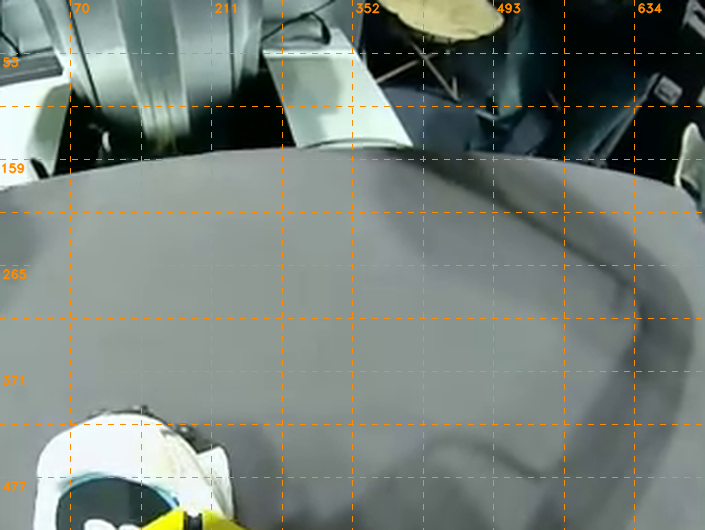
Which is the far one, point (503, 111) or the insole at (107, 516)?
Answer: Point (503, 111).
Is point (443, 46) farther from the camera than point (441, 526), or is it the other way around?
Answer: Point (443, 46).
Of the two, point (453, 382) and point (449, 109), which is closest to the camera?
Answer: Point (453, 382).
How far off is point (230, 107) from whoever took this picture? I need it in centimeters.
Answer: 72.3 cm.
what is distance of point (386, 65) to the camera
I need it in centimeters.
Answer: 186.3 cm.
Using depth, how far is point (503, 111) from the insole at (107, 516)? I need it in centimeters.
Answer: 120.4 cm.
